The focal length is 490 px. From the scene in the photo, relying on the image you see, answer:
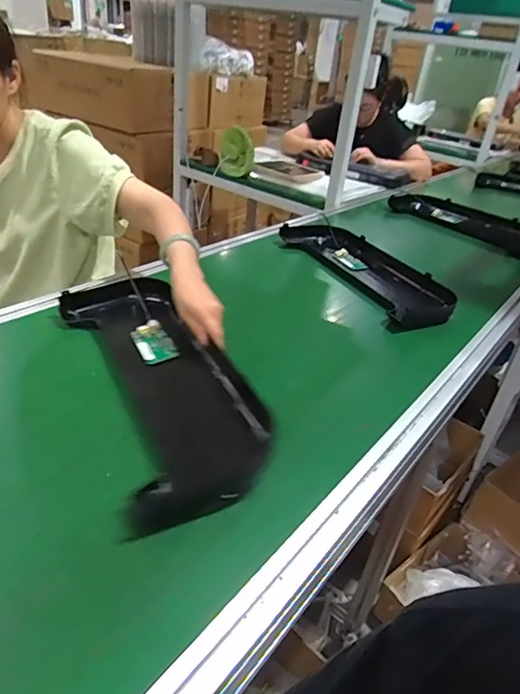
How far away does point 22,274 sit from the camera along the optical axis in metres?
1.02

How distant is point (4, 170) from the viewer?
3.164 feet

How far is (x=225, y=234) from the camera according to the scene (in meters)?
2.88

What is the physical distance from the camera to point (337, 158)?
5.222ft

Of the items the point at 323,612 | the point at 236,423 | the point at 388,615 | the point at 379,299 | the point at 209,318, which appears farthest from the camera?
the point at 388,615

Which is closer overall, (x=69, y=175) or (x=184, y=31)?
(x=69, y=175)

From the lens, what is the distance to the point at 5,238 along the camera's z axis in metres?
1.03

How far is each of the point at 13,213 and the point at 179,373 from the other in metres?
0.57

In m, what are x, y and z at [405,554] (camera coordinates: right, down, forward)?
(0.375, 0.536, 1.257)

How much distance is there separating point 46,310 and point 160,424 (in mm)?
366

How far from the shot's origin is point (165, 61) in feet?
7.38

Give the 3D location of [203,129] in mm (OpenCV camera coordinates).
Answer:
(-275, -1060, 2369)

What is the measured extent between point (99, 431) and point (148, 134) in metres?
1.75

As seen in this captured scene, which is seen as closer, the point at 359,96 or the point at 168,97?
the point at 359,96

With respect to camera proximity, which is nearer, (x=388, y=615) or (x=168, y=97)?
(x=388, y=615)

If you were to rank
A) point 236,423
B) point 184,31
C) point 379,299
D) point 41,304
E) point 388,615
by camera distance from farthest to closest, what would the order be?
point 184,31 > point 388,615 > point 379,299 > point 41,304 > point 236,423

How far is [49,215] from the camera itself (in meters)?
0.97

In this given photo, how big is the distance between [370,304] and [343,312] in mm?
63

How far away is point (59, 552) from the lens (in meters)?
0.48

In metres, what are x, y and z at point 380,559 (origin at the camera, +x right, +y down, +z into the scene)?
(0.304, 0.533, 1.221)

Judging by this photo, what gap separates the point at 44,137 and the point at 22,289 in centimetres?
31.9

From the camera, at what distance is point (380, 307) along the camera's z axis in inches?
39.19

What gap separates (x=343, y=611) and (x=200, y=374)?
82.9 centimetres
